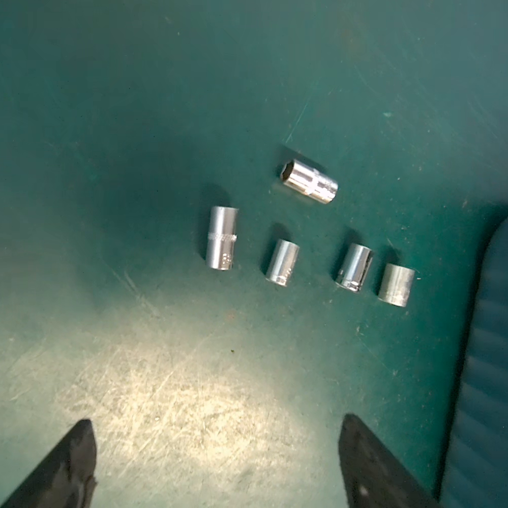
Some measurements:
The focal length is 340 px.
In the gripper's forward direction, the gap from the tips to the small shiny socket at pixel (221, 237) measures 6.2 centimeters.
The end effector points straight at the small shiny socket at pixel (221, 237) after shifting 0.1 centimeters to the right and 1.4 centimeters up.
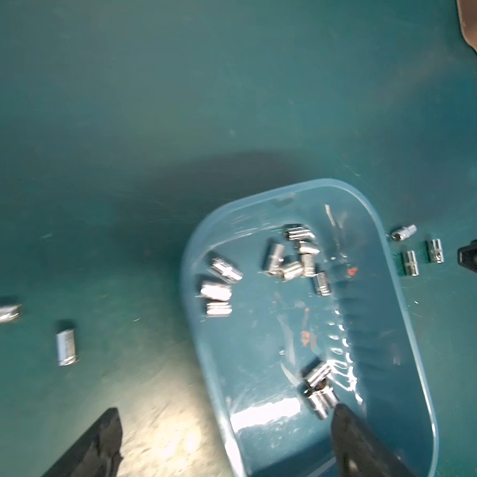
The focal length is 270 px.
In the gripper's forward direction, the gap from the tips to the small shiny steel socket at pixel (404, 232) measures 20.0 centimeters.
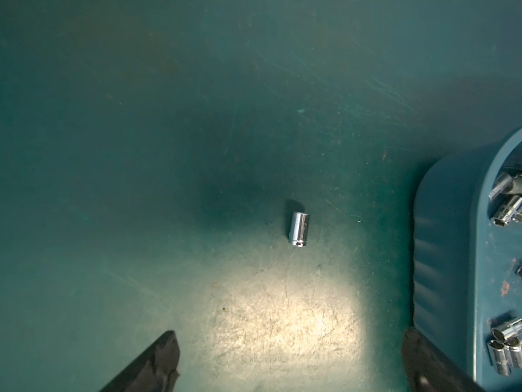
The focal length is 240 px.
In the gripper's forward direction, the gap from the tips to the small shiny steel socket at pixel (299, 218) measures 6.8 centimeters.
